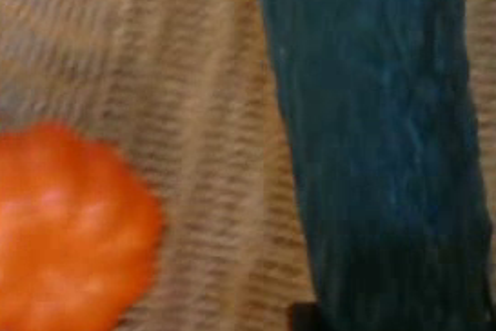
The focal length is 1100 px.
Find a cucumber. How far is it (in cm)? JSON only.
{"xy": [369, 86], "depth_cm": 15.5}
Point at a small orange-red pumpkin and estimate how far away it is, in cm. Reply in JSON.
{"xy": [44, 231], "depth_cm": 36.7}
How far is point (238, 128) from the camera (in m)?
0.422
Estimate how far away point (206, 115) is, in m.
0.427
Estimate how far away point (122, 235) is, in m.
0.373
